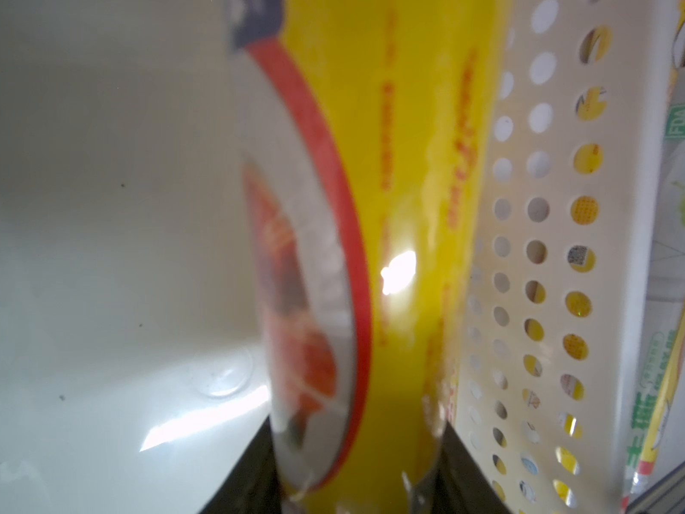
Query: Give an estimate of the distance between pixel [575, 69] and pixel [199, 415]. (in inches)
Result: Just about 6.9 inches.
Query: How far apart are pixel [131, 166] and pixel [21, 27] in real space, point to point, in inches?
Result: The distance is about 1.6 inches.
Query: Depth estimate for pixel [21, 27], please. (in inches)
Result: Estimated at 3.4 inches.
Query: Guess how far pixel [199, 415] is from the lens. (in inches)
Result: I'd estimate 4.9 inches.
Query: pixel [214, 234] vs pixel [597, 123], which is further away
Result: Pixel [214, 234] lies farther out.
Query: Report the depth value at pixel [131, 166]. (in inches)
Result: Looks like 4.0 inches.
